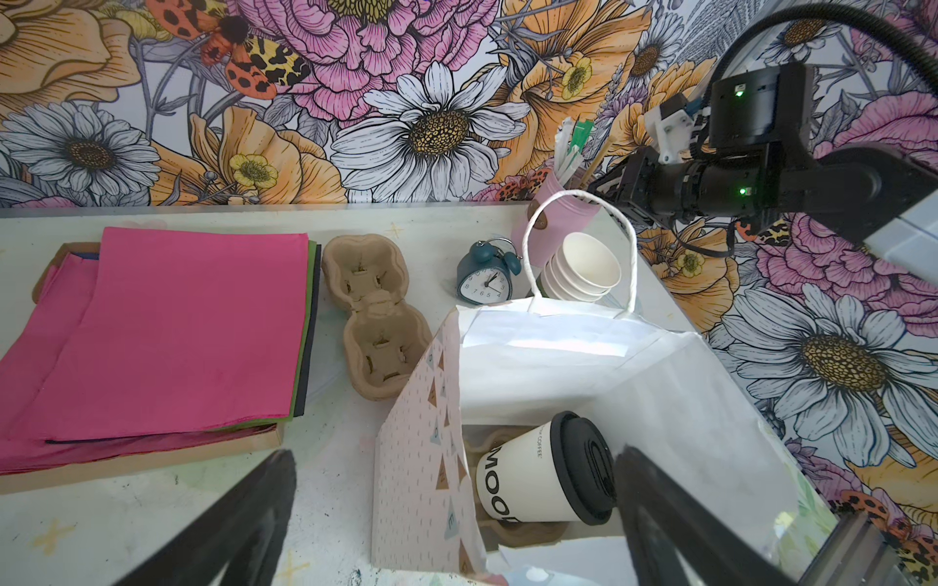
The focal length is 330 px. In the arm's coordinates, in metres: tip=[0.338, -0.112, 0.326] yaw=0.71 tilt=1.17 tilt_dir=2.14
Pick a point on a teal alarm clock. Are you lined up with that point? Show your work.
Teal alarm clock: pixel (486, 267)
Going straight down, the gripper lands at: (355, 541)
Error right in the picture ≈ 0.126 m
Error up in the picture ≈ 0.299 m
Picture right, in the arm's axes = (cos(yaw), sin(yaw)) = (cos(0.71), sin(0.71)) = (0.758, 0.652)
Picture up, in the arm's axes = (-sin(yaw), cos(yaw)) = (-0.652, 0.758)
Move = error right × picture right + error up × picture up = 0.126 × (0.758, 0.652) + 0.299 × (-0.652, 0.758) = (-0.099, 0.309) m
New position = tip + move = (0.338, -0.112) + (-0.099, 0.309) = (0.239, 0.197) m
Length of the move = √((-0.099)² + 0.309²) = 0.324 m
Lined up (within 0.02 m)? 0.324 ≥ 0.02, so no
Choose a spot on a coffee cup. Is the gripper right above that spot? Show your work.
Coffee cup: pixel (545, 474)
Going straight down, the gripper lands at: (355, 541)
Error right in the picture ≈ 0.142 m
Error up in the picture ≈ 0.038 m
Picture right, in the arm's axes = (cos(yaw), sin(yaw)) = (cos(0.71), sin(0.71)) = (0.758, 0.652)
Picture up, in the arm's axes = (-sin(yaw), cos(yaw)) = (-0.652, 0.758)
Move = error right × picture right + error up × picture up = 0.142 × (0.758, 0.652) + 0.038 × (-0.652, 0.758) = (0.083, 0.121) m
New position = tip + move = (0.338, -0.112) + (0.083, 0.121) = (0.421, 0.009) m
Length of the move = √(0.083² + 0.121²) = 0.147 m
Lined up (within 0.02 m)? 0.147 ≥ 0.02, so no
